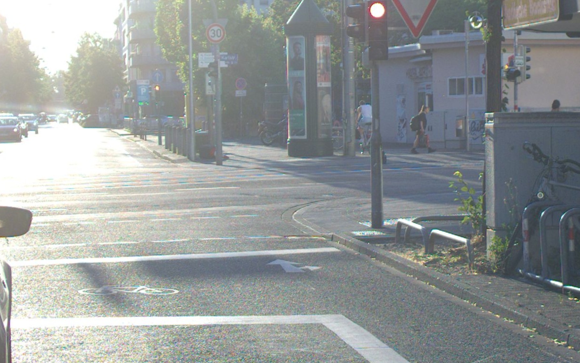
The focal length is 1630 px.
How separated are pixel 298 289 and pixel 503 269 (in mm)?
1949

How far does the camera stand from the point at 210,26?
60.0 metres

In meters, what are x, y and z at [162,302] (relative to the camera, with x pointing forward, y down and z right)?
(13.86, 1.01, -1.08)

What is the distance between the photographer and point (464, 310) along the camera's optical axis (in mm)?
13200

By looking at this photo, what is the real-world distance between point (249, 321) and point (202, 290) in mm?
2261

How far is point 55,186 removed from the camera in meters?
34.1

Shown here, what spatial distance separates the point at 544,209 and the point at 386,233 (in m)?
6.29

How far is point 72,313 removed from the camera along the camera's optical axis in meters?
13.0

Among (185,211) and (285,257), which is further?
(185,211)

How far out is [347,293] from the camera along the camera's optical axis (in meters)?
14.5

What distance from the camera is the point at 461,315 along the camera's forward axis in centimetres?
1292

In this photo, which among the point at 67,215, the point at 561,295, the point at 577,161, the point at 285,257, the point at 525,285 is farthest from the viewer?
the point at 67,215

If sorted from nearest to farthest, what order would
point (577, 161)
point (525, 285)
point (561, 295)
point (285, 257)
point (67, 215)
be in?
1. point (561, 295)
2. point (525, 285)
3. point (577, 161)
4. point (285, 257)
5. point (67, 215)

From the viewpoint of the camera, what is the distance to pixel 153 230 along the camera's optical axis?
73.5 ft

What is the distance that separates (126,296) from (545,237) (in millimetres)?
3937

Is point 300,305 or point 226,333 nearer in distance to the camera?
point 226,333

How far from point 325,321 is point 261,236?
29.2 ft

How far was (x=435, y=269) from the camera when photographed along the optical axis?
16.0 meters

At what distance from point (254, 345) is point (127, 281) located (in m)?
4.58

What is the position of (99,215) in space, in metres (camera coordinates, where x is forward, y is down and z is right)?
(25.30, 0.52, -2.94)

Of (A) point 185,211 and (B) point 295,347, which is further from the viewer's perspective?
(A) point 185,211

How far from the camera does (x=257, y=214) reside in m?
25.5

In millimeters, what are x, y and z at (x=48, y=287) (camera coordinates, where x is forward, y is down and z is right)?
(14873, 953, -2187)
